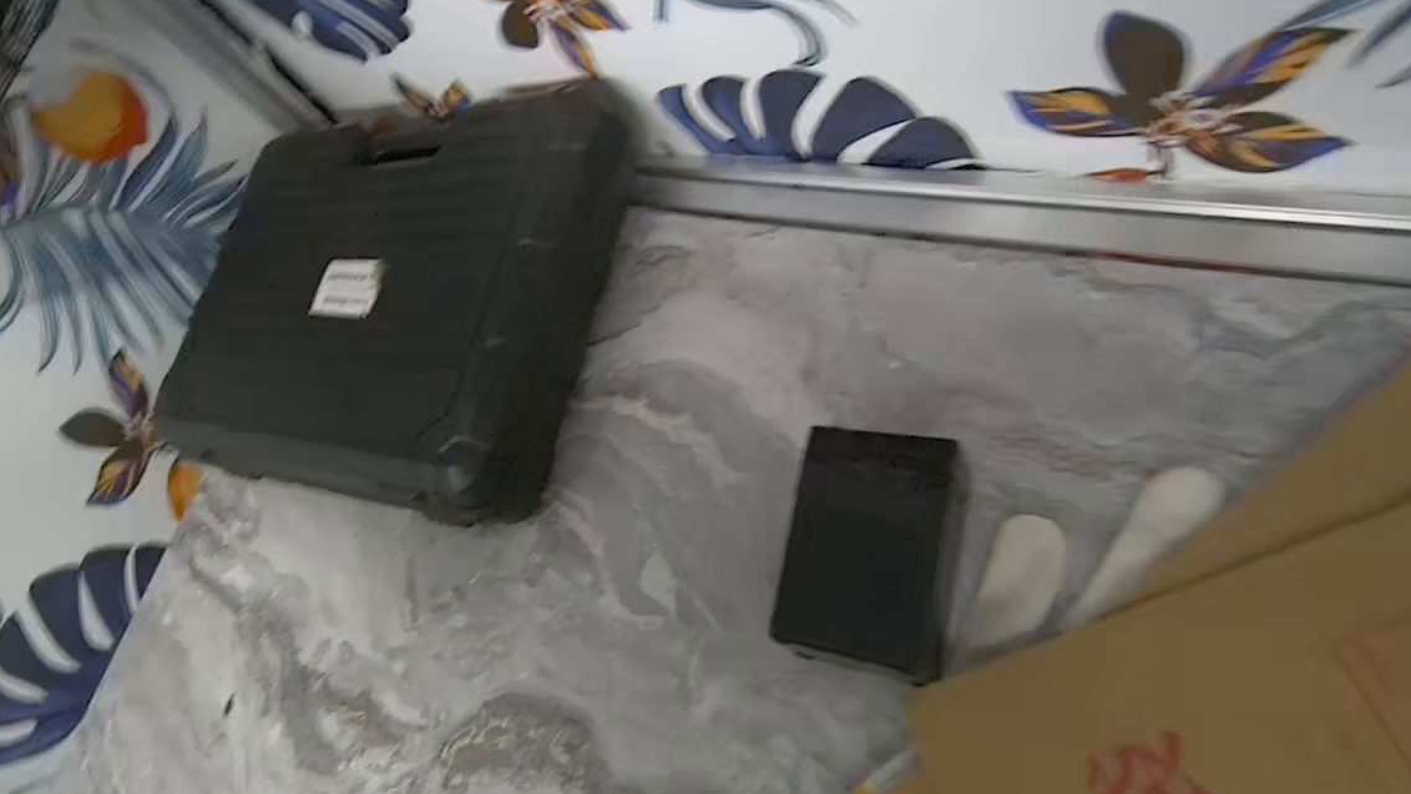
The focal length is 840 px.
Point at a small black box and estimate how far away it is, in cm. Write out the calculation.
Pixel: (864, 588)
Opposite edges: (854, 661), (882, 433)
Span in the image = √((882 - 854)² + (661 - 433)²) = 230 px
True span ≈ 10.1 cm
Depth = focal length × true span / span in the image = 840 × 10.1 / 230 = 36.9 cm
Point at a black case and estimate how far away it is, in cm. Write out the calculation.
Pixel: (406, 406)
Opposite edges: (339, 490), (441, 125)
Span in the image = √((441 - 339)² + (490 - 125)²) = 379 px
True span ≈ 26.0 cm
Depth = focal length × true span / span in the image = 840 × 26.0 / 379 = 57.6 cm
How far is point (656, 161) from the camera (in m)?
0.62
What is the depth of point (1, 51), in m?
0.52
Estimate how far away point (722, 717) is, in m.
0.44
